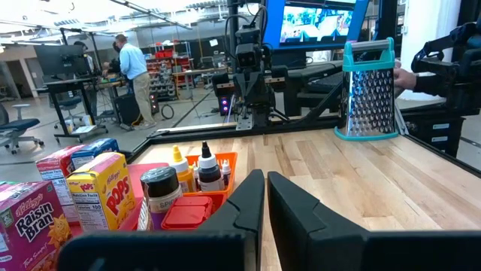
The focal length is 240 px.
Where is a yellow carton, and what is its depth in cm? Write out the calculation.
Position in the image: (101, 191)
Edge pixels: (75, 202), (130, 184)
Size in pixels = √((130 − 75)² + (202 − 184)²) = 58 px
Physical size ≈ 7.5 cm
Depth = focal length × physical size / size in pixels = 240 × 7.5 / 58 = 31.0 cm
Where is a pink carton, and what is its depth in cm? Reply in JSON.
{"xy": [27, 225], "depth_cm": 26.4}
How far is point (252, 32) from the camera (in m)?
0.557
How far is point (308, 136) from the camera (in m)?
0.628
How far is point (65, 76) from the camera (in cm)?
329.4
